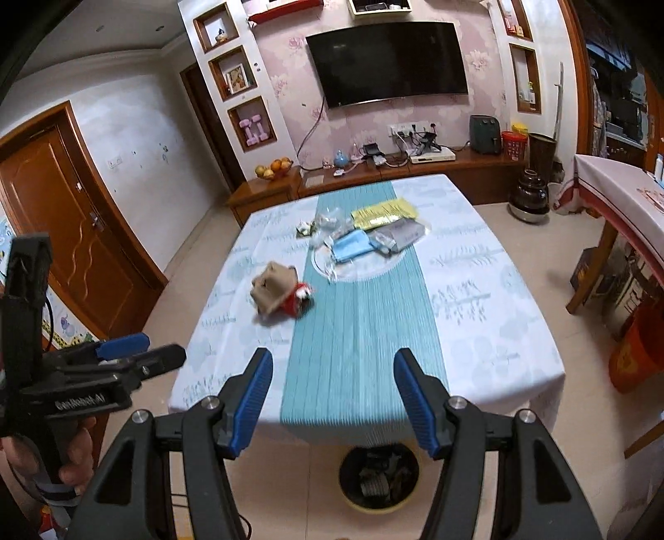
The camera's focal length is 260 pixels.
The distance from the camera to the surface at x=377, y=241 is 0.49m.
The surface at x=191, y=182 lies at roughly 2.55m from the camera.
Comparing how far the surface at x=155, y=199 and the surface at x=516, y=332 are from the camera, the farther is the surface at x=155, y=199.
